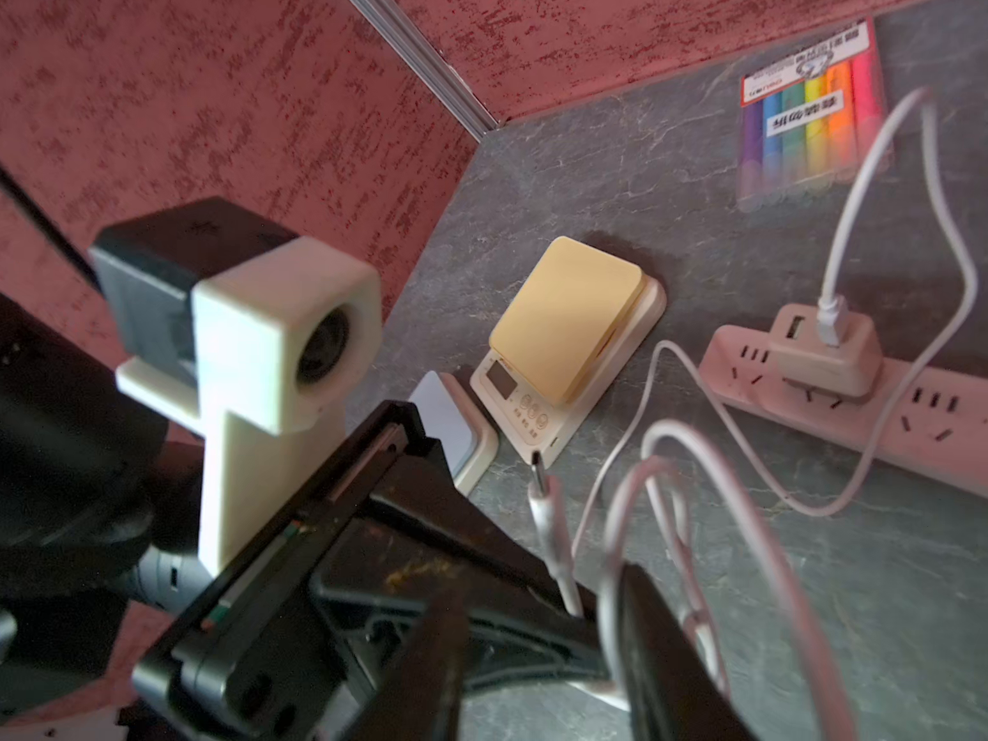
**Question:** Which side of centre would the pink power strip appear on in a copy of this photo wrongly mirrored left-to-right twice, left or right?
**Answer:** Right.

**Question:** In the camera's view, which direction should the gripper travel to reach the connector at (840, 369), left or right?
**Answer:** Right.

